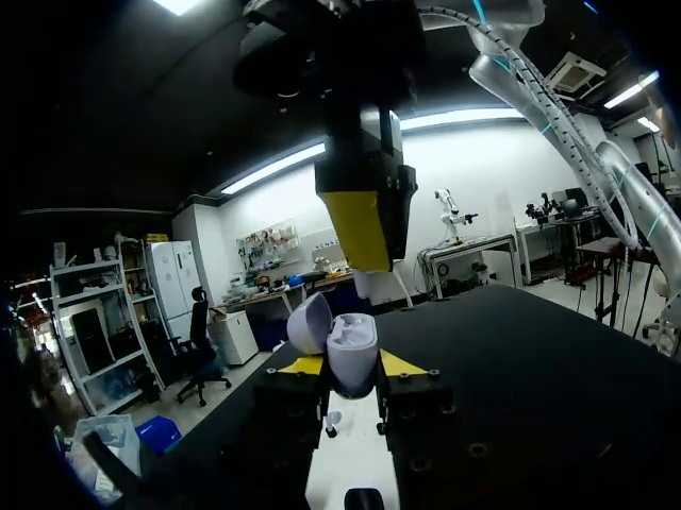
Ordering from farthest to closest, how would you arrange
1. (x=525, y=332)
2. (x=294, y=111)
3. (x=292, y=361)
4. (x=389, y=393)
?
1. (x=294, y=111)
2. (x=292, y=361)
3. (x=525, y=332)
4. (x=389, y=393)

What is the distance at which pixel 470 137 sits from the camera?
2709mm

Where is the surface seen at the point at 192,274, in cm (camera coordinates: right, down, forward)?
(-253.5, 11.0, 279.7)

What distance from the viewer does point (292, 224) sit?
3228mm

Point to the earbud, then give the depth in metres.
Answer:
(363,284), 0.117 metres

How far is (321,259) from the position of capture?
10.250ft

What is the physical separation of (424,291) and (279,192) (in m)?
2.659

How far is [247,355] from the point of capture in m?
2.450

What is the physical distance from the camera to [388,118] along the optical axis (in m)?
0.093

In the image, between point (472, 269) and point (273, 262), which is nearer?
point (472, 269)

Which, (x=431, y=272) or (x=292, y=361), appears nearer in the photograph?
(x=292, y=361)

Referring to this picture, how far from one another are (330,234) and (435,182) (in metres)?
1.687

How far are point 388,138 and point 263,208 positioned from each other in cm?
369.5

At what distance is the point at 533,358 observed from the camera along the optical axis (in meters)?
0.225

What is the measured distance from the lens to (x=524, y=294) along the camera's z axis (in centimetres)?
44.5

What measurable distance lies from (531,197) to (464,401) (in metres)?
3.721

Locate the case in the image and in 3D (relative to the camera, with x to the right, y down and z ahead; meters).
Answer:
(351, 355), at (-0.002, 0.036, 0.087)

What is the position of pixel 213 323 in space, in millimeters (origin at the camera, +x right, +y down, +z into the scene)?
(-1746, 686, 2286)

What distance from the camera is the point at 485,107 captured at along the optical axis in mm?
2137
